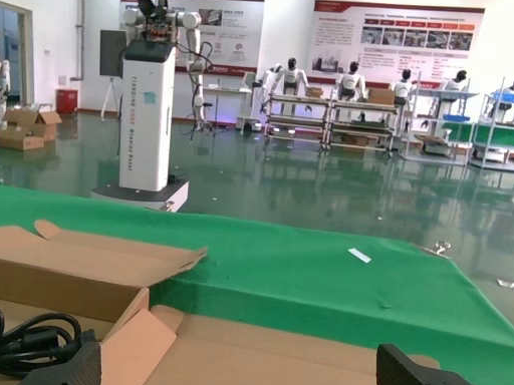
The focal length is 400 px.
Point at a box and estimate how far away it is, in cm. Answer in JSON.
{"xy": [379, 96], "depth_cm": 560.6}
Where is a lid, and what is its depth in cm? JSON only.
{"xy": [91, 257], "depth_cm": 57.4}
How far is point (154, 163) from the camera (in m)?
2.617
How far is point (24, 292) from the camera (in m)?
0.477
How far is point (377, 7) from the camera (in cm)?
573.8
